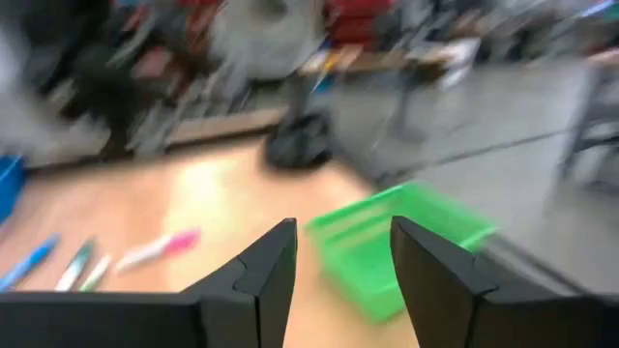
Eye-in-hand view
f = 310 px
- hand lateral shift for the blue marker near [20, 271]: 33 cm left
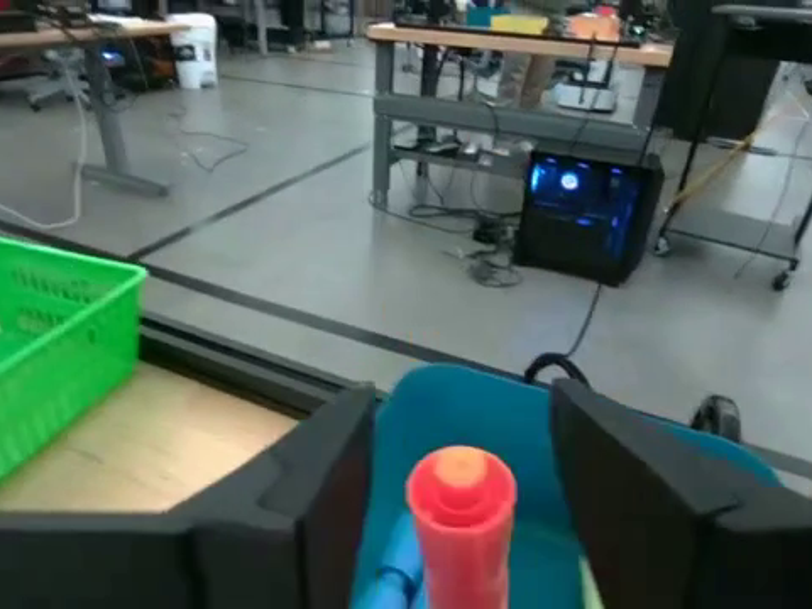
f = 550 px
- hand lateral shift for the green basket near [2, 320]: 24 cm left
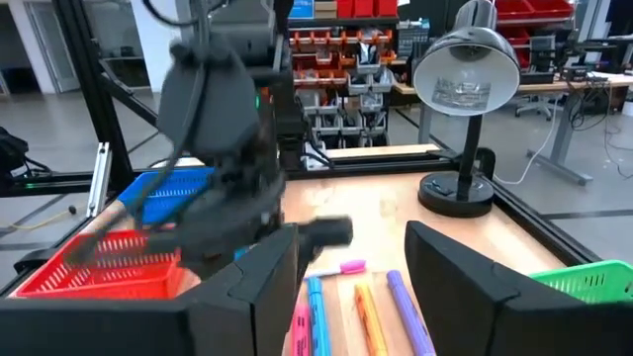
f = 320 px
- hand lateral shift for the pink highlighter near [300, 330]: 3 cm left
